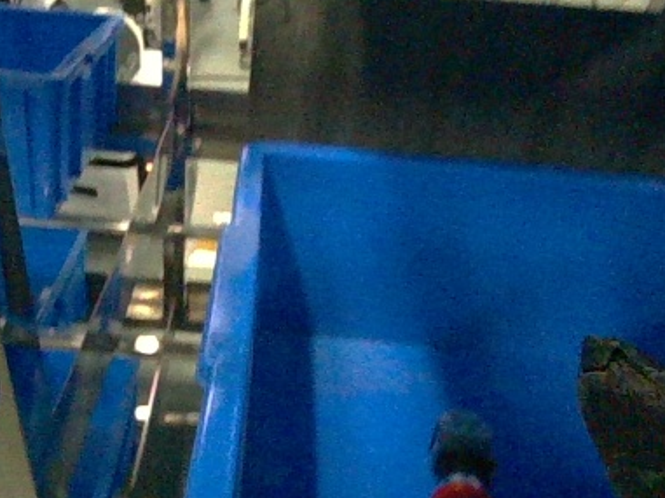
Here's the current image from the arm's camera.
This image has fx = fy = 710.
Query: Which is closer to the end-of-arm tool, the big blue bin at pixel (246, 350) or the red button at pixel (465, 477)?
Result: the big blue bin
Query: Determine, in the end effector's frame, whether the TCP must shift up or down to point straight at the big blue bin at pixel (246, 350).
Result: down
